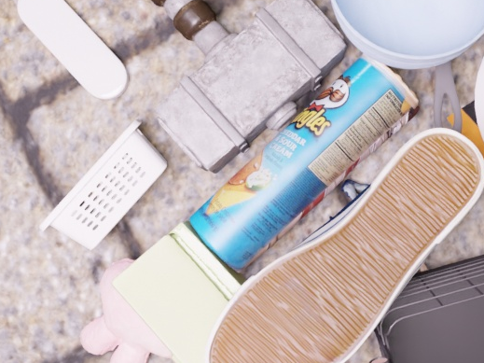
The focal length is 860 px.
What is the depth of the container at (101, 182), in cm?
79.1
